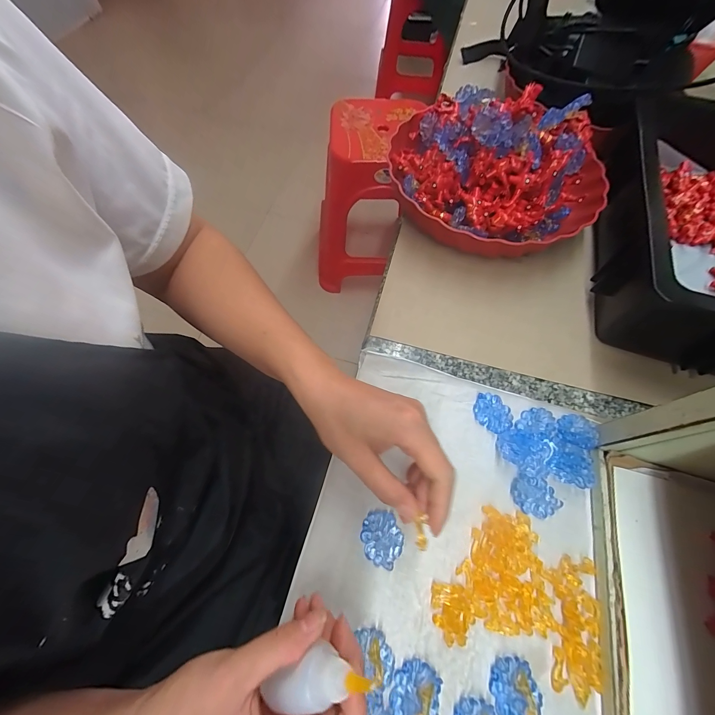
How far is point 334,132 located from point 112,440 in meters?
0.95

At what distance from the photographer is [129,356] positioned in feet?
0.63

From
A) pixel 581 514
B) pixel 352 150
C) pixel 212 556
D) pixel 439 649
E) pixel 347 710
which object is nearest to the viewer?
pixel 347 710

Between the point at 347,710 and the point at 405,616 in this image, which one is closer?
the point at 347,710

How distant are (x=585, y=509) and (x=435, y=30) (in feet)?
7.70

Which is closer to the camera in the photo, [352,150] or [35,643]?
[35,643]

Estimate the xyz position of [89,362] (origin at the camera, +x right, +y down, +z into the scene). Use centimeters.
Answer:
(-14.1, 0.2, 16.7)

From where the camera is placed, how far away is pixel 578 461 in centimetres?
26.5

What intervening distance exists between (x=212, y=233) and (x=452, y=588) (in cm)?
35.5

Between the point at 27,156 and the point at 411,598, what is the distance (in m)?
0.34

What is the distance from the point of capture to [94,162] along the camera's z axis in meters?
0.19

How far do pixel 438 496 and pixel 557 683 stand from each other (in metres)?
0.15

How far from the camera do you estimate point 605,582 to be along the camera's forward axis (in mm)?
231

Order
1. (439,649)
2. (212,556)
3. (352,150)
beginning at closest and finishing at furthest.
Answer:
(439,649) → (212,556) → (352,150)

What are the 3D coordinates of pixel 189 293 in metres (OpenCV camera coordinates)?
(-0.145, -0.055, 0.273)

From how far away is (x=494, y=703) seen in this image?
207mm

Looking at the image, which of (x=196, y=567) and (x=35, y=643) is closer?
(x=35, y=643)

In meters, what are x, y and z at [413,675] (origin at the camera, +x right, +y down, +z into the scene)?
(0.036, 0.209, 0.208)

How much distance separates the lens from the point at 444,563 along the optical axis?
0.24 m

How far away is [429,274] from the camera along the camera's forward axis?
0.39 metres

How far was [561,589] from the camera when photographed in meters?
0.23

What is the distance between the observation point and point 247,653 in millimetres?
166

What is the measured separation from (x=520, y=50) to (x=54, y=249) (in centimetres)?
62.6
